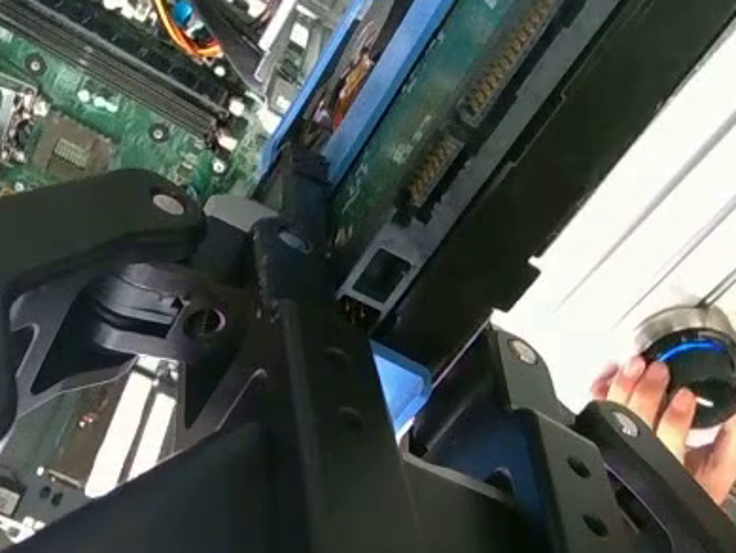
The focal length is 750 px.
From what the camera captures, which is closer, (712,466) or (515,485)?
(515,485)

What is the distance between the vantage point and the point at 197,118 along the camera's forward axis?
405 mm

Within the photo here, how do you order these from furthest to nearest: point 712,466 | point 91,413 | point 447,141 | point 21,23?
point 712,466 > point 91,413 > point 21,23 > point 447,141

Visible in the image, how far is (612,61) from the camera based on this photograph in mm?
103

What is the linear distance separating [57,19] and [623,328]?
0.40 m

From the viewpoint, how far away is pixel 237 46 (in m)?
0.33

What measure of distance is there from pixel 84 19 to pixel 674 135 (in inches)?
13.02

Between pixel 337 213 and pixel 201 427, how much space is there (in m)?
0.05

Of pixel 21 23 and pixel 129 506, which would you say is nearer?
pixel 129 506

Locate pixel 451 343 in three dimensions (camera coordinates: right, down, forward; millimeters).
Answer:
(14, 11, 126)

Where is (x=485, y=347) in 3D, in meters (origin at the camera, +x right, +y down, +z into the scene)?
(0.019, 0.011, 0.123)

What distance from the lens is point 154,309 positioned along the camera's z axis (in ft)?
0.36

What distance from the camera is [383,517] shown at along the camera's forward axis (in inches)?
2.77

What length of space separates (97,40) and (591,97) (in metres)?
0.33

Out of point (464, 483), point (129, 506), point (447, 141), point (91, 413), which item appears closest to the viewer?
point (129, 506)

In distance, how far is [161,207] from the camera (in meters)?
0.11

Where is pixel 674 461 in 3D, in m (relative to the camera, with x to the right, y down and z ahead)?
(0.046, 0.028, 0.117)

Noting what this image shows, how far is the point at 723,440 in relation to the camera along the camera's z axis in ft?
1.66

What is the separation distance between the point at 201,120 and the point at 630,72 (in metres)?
0.33

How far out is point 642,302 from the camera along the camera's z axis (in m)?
0.50

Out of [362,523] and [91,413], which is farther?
[91,413]

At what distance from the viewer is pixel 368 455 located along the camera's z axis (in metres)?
0.08
